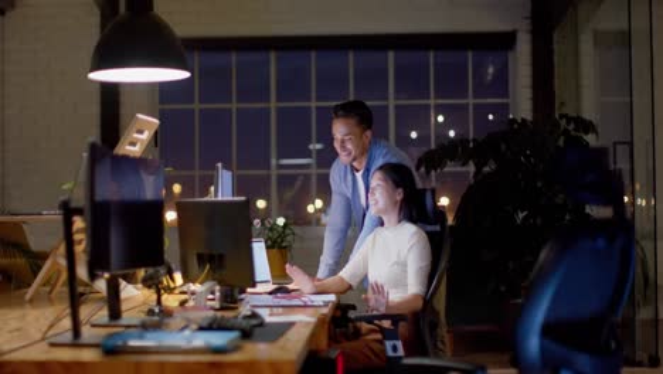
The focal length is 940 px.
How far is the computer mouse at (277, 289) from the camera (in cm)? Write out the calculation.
Edge pixels: (267, 292), (290, 290)
Actual span ≈ 9.3 cm
Apparent span = √((290 − 267)² + (292 − 290)²) = 23 px
Distance from the camera = focal length × actual span ÷ apparent span = 940 × 9.3 ÷ 23 = 380.1 cm
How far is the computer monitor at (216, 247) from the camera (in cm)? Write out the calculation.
Edge pixels: (221, 198), (221, 285)
Actual span ≈ 29.7 cm
Apparent span = 285 − 198 = 87 px
Distance from the camera = focal length × actual span ÷ apparent span = 940 × 29.7 ÷ 87 = 320.9 cm
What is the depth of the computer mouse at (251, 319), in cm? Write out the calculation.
Edge pixels: (241, 312), (262, 325)
Actual span ≈ 7.1 cm
Apparent span = √((262 − 241)² + (325 − 312)²) = 25 px
Distance from the camera = focal length × actual span ÷ apparent span = 940 × 7.1 ÷ 25 = 267.0 cm
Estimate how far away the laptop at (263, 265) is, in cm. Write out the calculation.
Edge pixels: (263, 239), (257, 292)
Actual span ≈ 23.7 cm
Apparent span = √((263 − 257)² + (292 − 239)²) = 53 px
Distance from the camera = focal length × actual span ÷ apparent span = 940 × 23.7 ÷ 53 = 420.3 cm
